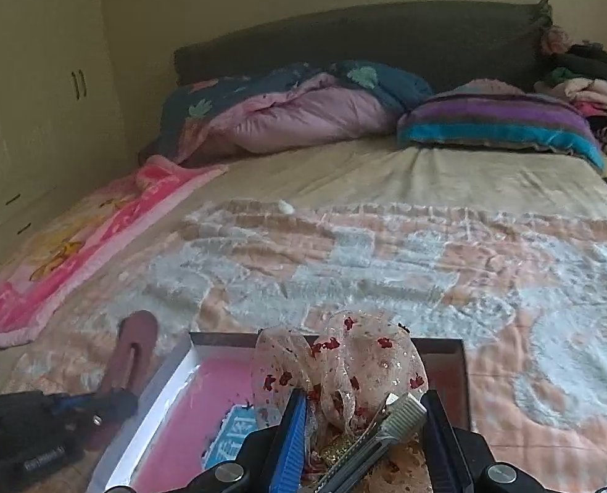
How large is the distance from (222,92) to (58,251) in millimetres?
803

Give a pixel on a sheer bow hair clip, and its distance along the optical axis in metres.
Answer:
(342, 359), 0.131 metres

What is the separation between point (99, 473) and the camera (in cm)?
25.6

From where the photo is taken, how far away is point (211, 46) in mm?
2098

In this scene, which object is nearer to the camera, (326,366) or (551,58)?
(326,366)

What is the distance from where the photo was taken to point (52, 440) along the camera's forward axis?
0.138 m

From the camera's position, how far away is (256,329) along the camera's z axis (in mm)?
453

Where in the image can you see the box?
(145, 403)

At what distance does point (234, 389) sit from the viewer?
370mm

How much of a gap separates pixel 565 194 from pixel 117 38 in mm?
3062

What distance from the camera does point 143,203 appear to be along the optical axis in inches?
39.01

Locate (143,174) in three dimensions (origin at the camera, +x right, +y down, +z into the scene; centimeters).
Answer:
(-59.6, -28.2, 130.4)

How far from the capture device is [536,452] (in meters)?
0.223

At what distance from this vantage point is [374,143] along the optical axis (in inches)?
48.20

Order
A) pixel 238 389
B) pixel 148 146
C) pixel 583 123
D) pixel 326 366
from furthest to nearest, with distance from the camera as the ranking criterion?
1. pixel 148 146
2. pixel 583 123
3. pixel 238 389
4. pixel 326 366

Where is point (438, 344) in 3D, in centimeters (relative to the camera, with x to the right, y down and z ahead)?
(12.5, 8.9, 32.6)

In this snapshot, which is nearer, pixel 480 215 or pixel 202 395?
pixel 202 395

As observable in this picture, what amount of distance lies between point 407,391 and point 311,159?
1.108 meters

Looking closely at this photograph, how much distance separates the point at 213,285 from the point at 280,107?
90.9 centimetres
